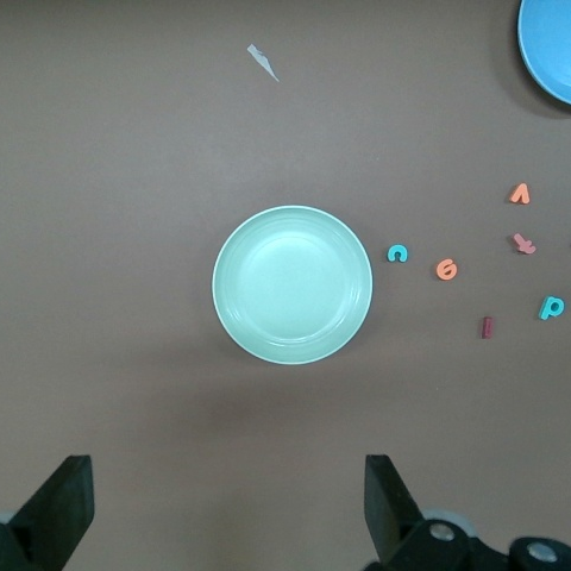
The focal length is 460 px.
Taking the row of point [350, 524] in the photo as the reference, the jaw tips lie above it.
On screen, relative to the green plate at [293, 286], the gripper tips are lower.
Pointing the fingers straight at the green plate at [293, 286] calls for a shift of 5.3 cm to the right and 3.1 cm up.
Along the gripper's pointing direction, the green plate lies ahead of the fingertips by 43.0 cm.
